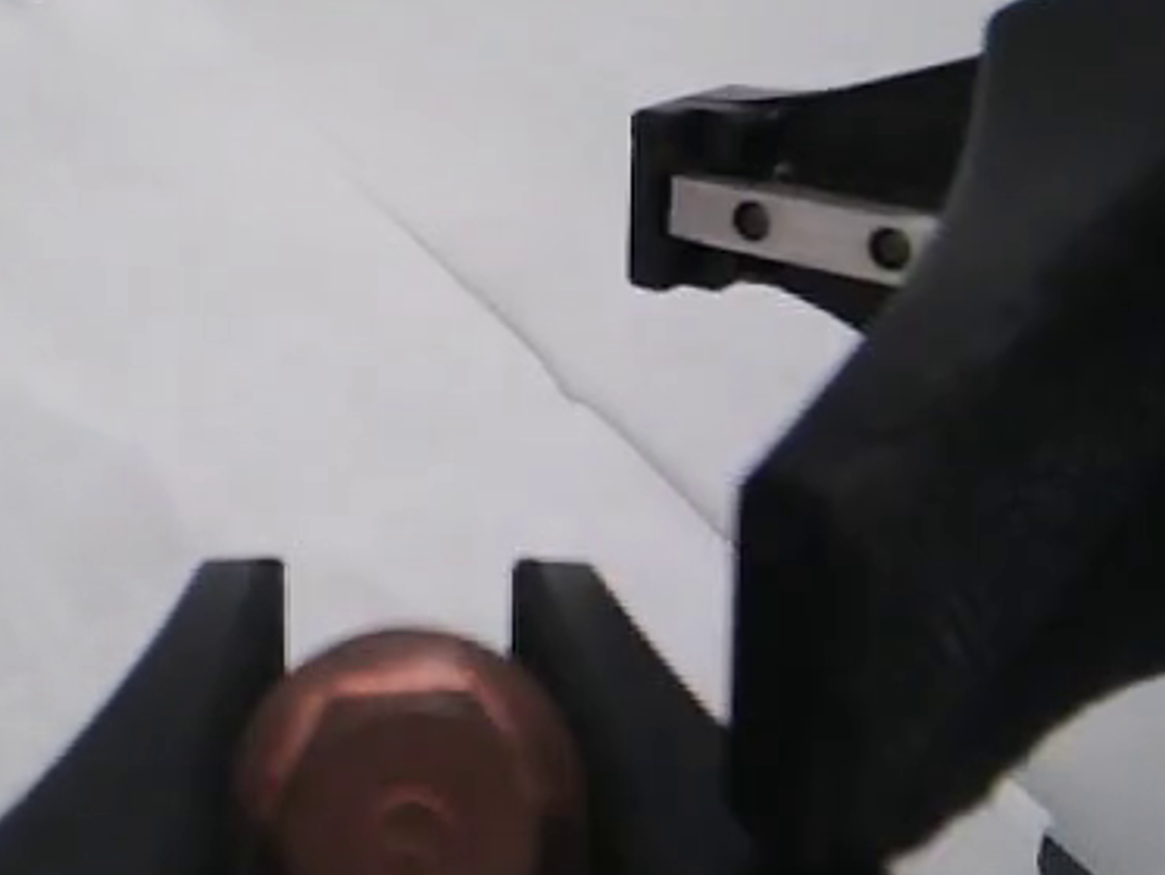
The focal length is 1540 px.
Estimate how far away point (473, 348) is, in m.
0.700
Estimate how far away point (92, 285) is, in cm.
55.3
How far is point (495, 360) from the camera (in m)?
0.705
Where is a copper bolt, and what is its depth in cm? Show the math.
Pixel: (407, 814)
Endpoints: (259, 860), (583, 775)
Size in the image = √((583 − 259)² + (860 − 775)²) = 335 px
Actual size ≈ 1.9 cm
Depth = focal length × actual size ÷ size in the image = 1540 × 1.9 ÷ 335 = 8.7 cm
